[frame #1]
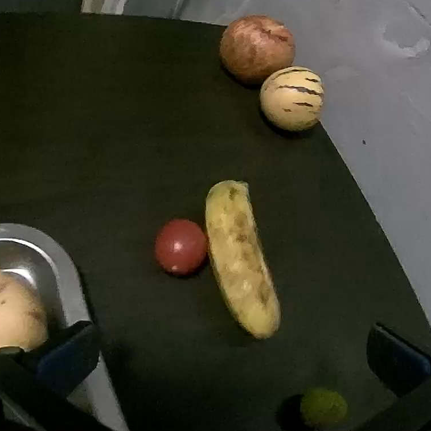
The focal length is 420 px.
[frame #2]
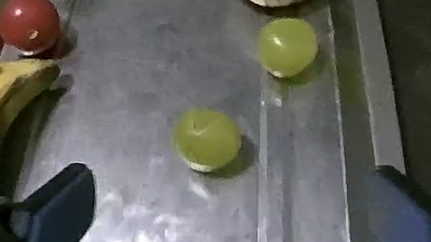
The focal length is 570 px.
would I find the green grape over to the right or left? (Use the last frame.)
right
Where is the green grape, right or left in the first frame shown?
right
